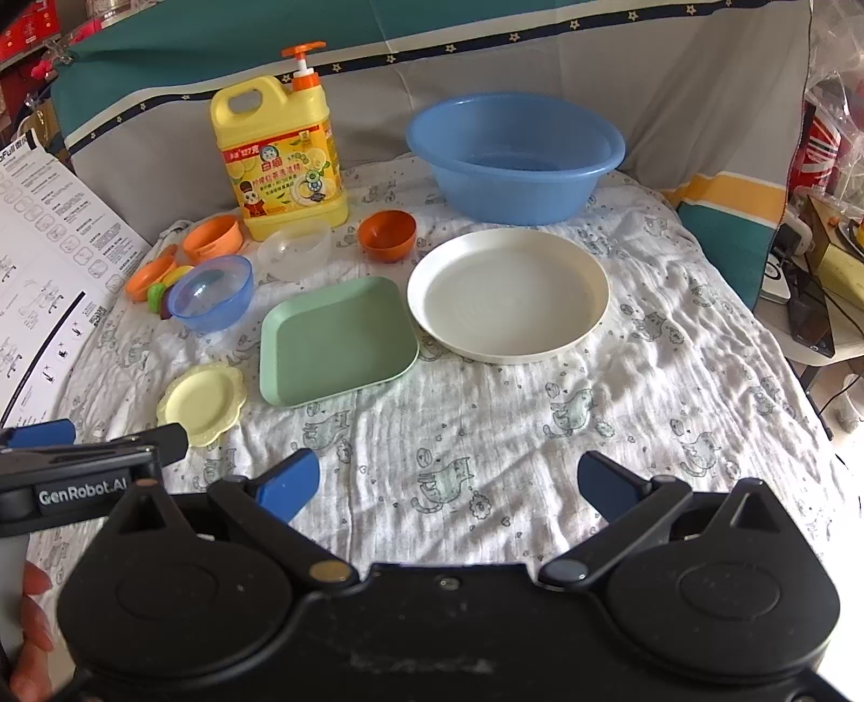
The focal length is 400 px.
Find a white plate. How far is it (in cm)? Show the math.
Pixel: (499, 296)
Opposite edges: (408, 299), (608, 292)
Size in pixels = sqrt((608 - 408)^2 + (299 - 292)^2) = 200 px
True size: about 18.7 cm
Depth = focal length * true size / size in pixels = 400 * 18.7 / 200 = 37.4 cm
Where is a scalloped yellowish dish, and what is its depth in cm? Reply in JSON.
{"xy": [205, 400], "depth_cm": 32.2}
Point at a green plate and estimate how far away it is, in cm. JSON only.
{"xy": [343, 337], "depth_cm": 36.3}
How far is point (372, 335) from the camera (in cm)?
36.0
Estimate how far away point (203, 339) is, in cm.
37.8
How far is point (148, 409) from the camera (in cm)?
32.6
